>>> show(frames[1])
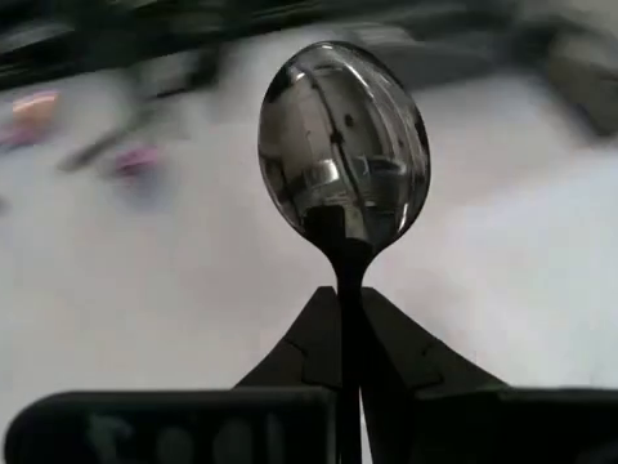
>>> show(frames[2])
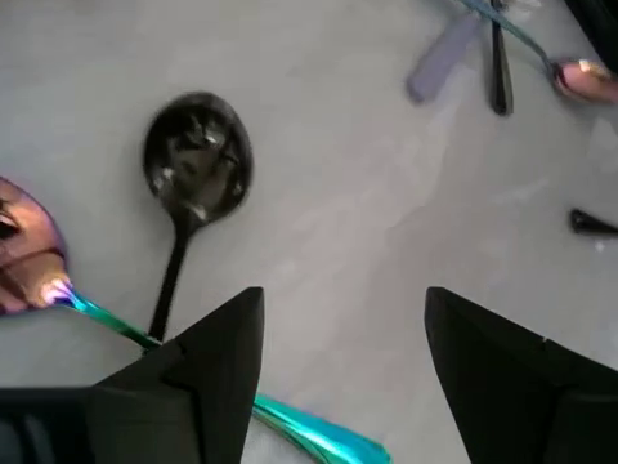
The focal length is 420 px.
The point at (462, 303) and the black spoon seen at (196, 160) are eleven centimetres apart.
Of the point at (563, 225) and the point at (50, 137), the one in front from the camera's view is the point at (50, 137).
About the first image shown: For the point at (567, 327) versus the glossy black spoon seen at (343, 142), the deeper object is the point at (567, 327).
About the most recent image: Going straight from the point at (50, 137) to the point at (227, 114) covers seven centimetres.
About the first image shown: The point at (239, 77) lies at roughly forty-seven centimetres from the camera.
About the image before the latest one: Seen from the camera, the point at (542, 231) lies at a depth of thirty centimetres.
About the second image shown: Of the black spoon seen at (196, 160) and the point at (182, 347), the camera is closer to the point at (182, 347).
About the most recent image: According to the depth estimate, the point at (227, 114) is eighteen centimetres from the camera.
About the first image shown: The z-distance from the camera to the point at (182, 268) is thirty-four centimetres.
